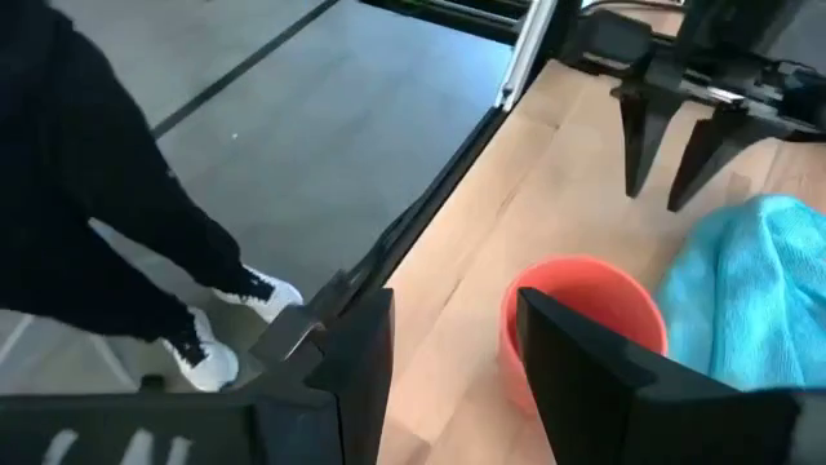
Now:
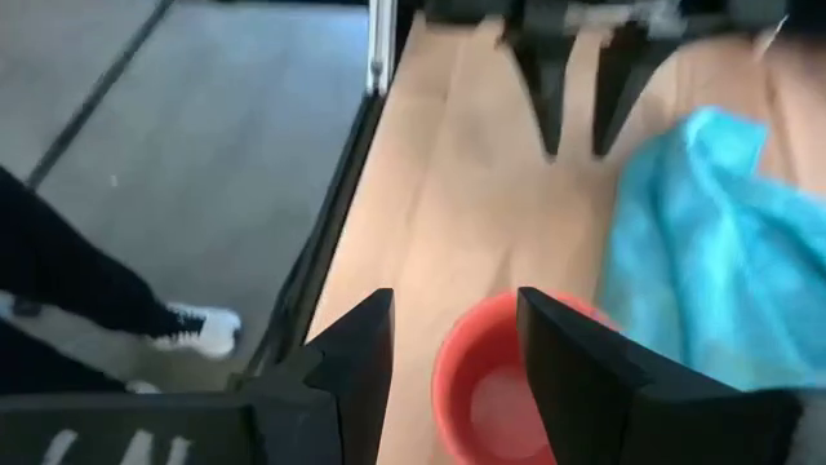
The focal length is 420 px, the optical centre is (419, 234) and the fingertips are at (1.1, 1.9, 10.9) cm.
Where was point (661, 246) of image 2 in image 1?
[711, 289]
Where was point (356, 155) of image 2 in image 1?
[470, 153]
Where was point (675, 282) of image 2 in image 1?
[715, 319]
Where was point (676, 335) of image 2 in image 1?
[706, 358]
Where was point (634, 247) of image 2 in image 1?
[687, 285]
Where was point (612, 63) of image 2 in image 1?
[707, 134]
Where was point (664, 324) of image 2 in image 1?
[696, 347]
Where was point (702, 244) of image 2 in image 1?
[750, 296]
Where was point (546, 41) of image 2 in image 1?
[659, 98]
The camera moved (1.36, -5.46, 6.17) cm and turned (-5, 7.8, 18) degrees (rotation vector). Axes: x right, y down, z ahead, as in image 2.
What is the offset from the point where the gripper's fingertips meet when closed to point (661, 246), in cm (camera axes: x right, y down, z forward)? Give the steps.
Match in image 1: (711, 289)
Lens distortion: small
Corrected for the turn = (711, 289) rotated by (5, -7.8, -18) degrees = (631, 173)
Parallax in y = 173 − 246 = -73 px
Pixels from centre = 173 − 234 = -61 px
Depth = (focal length × move down − pixels from centre × move ahead) / parallax = (420 × (-5.46) − (-61) × 6.17) / (-73) = (-2293.2 − (-376.37)) / (-73) = -1916.83 / (-73) = 26.3 cm
Right of the camera = (x − centre x) × depth / focal length = (661 − 419) × 26.3 / 420 = 15.2 cm
Down from the camera = (y − centre y) × depth / focal length = (246 − 234) × 26.3 / 420 = 0.8 cm
From the fingertips = (right, down, depth) − fingertips = (15.2, 0.8, 26.3) − (1.1, 1.9, 10.9) = (14.1, -1.1, 15.4) cm
Would closing now pinch that exact spot? no
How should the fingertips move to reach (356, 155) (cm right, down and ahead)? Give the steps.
Match in image 1: (470, 153)
Lens distortion: small
Corrected for the turn = (470, 153) rotated by (5, -7.8, -18) degrees = (380, 112)
Parallax in y = 112 − 155 = -43 px
Pixels from centre = 112 − 234 = -122 px
Depth = (focal length × move down − pixels from centre × move ahead) / parallax = (420 × (-5.46) − (-122) × 6.17) / (-43) = (-2293.2 − (-752.74)) / (-43) = -1540.46 / (-43) = 35.8 cm
Right of the camera = (x − centre x) × depth / focal length = (356 − 419) × 35.8 / 420 = -5.4 cm
Down from the camera = (y − centre y) × depth / focal length = (155 − 234) × 35.8 / 420 = -6.7 cm
From the fingertips = (right, down, depth) − fingertips = (-5.4, -6.7, 35.8) − (1.1, 1.9, 10.9) = (-6.5, -8.6, 24.9) cm
Would closing now pinch that exact spot? no
